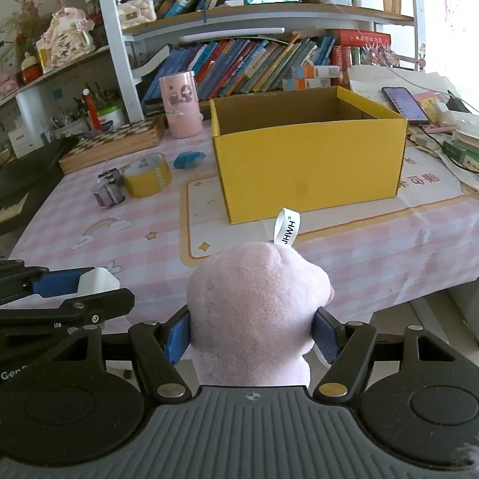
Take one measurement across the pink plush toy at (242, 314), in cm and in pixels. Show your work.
Physical size ~ 5.6 cm
Edge pixels: (190, 314), (314, 314)
Size in the image = 314 - 190 = 124 px
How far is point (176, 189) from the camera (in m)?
0.435
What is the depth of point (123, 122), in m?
0.765
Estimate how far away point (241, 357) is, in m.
0.109
